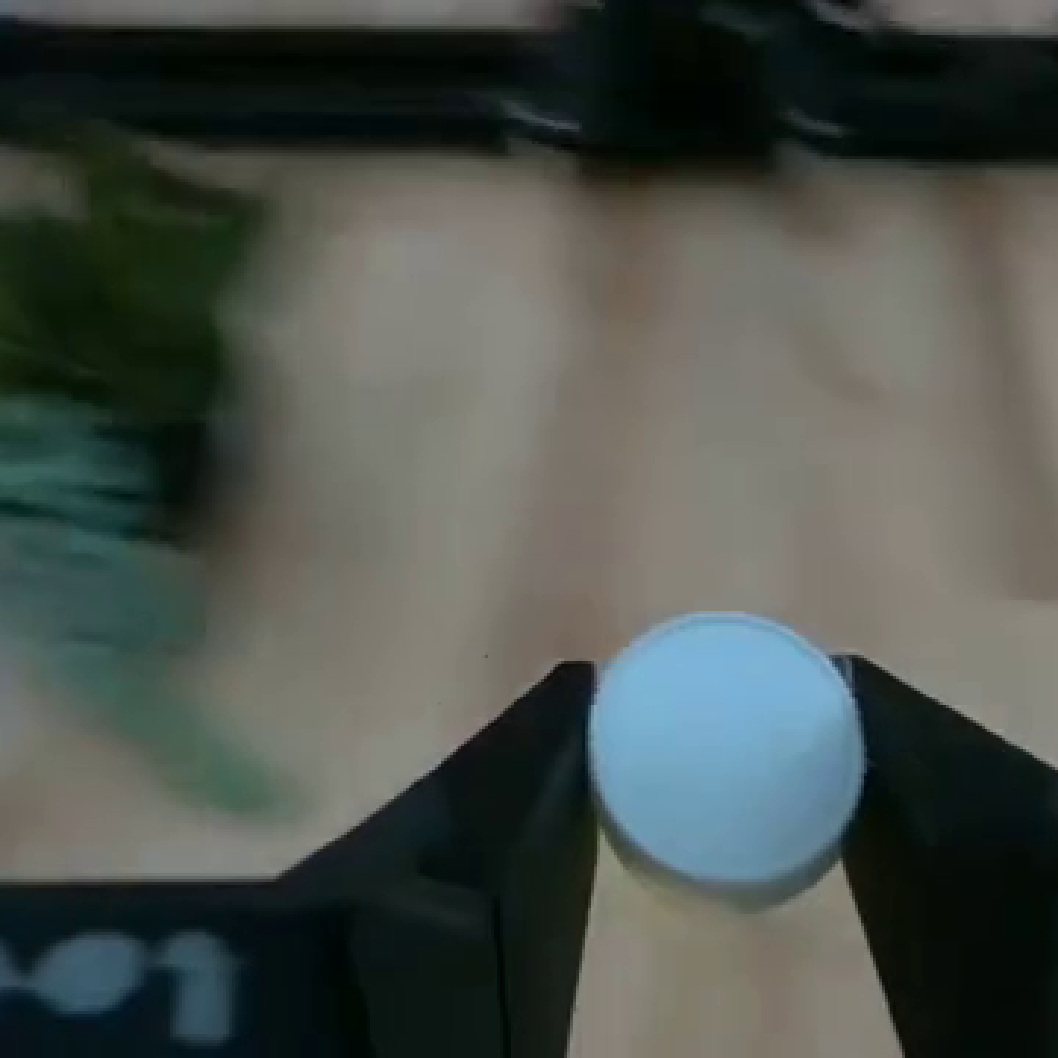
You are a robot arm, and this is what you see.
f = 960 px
Prompt: Report the depth value at the white cap. Measure in cm.
Response: Estimated at 9.1 centimeters.

Prompt: What gripper opening do I need for the white cap? Measure in cm.
Response: I'd say 2.7 centimeters.

